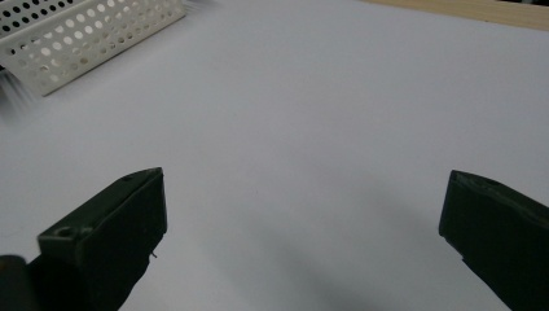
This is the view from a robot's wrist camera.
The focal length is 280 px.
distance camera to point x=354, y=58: 279 mm
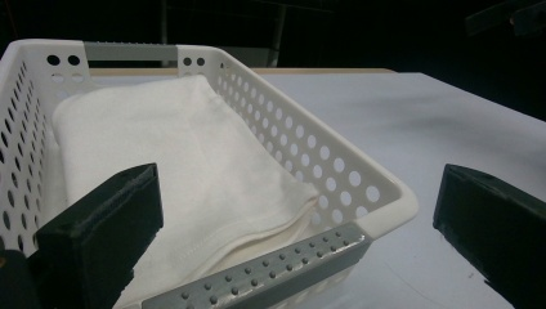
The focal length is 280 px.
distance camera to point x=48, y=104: 248 mm
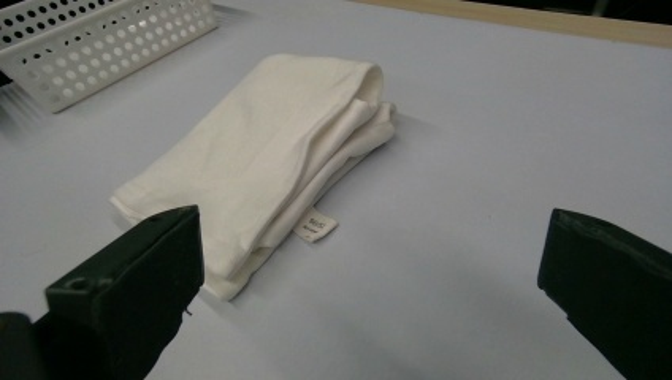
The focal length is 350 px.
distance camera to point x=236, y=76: 371 mm
